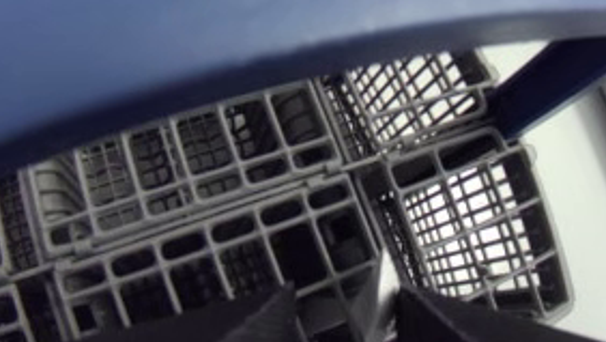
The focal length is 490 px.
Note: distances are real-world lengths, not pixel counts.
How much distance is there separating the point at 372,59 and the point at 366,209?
9.9 centimetres

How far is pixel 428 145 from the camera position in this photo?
0.149 metres

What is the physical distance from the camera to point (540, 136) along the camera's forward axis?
0.312m

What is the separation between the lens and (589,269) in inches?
11.50

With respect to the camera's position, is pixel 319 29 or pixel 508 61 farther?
pixel 508 61

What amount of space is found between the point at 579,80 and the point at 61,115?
12.5 centimetres

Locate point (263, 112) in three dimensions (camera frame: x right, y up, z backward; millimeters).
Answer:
(-12, 17, -146)

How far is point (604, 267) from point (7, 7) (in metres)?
0.365

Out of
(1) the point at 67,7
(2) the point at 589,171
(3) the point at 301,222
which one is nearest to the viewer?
(1) the point at 67,7

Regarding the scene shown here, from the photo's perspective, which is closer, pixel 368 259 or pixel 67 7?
pixel 67 7

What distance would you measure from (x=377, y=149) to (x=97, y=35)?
11.8 centimetres

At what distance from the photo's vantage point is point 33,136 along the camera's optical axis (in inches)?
1.24

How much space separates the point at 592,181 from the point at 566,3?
0.321 metres

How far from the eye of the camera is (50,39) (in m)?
0.032

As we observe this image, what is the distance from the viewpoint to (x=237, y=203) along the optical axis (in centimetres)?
13.2

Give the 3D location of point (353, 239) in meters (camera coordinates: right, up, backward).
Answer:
(0.015, -0.020, -0.140)

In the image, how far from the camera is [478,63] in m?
0.166

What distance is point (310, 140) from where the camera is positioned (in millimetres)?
144

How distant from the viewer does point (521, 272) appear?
0.145m

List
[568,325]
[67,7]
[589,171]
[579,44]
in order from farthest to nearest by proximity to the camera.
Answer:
[589,171]
[568,325]
[579,44]
[67,7]

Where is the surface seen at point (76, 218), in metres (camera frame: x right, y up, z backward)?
(-0.062, -0.013, -0.122)

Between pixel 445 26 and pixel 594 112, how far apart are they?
362 millimetres

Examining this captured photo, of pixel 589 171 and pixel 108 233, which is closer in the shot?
pixel 108 233
